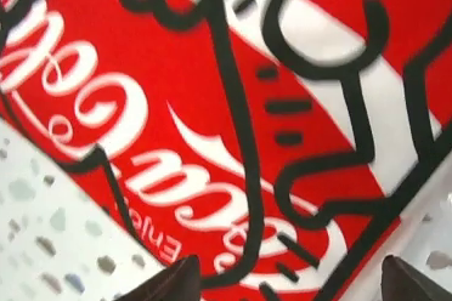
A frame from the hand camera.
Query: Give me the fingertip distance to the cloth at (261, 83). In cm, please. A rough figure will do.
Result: 7 cm
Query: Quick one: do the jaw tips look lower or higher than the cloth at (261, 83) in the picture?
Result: lower
